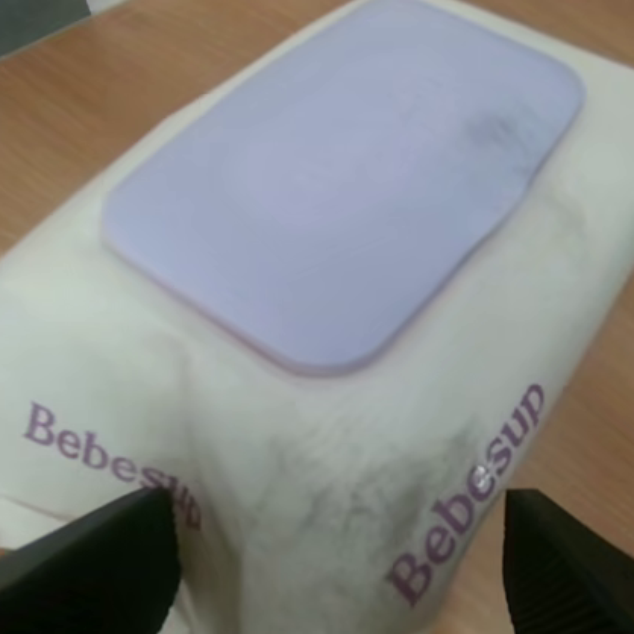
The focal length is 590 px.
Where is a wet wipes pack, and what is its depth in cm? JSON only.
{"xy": [313, 316], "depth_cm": 10.7}
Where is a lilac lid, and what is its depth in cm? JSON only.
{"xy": [310, 213], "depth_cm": 12.1}
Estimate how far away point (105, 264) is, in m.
0.110
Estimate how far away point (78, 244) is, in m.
0.114
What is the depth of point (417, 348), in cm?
11.0
